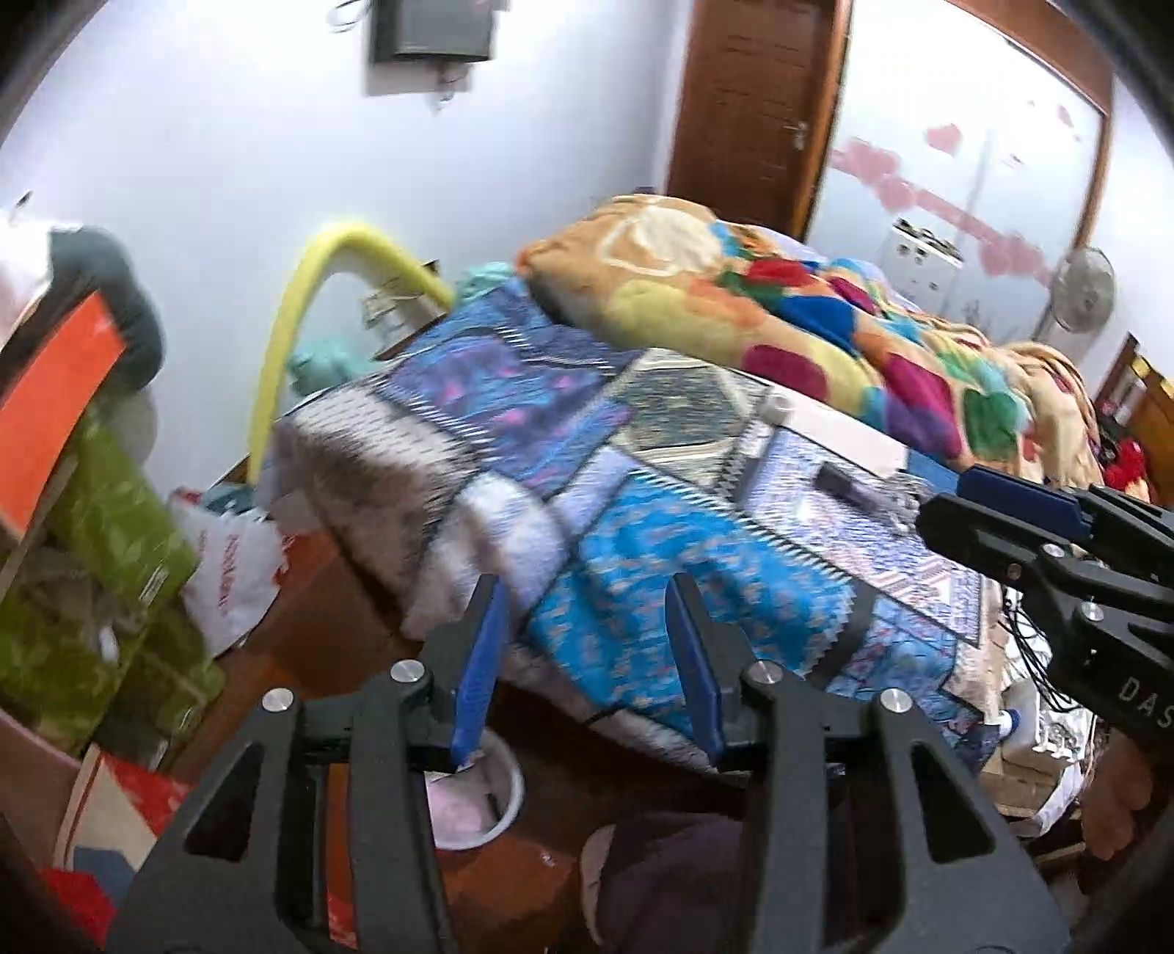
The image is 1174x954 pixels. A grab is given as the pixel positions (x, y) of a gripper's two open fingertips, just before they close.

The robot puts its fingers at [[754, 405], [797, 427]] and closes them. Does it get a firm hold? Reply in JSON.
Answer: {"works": true}

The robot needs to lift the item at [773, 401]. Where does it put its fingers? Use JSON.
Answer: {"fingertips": [[756, 407], [795, 425]]}

